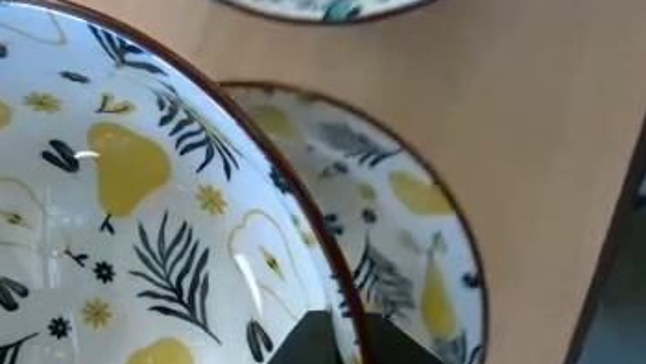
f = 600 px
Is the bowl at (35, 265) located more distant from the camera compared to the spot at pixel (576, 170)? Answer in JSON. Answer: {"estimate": false}
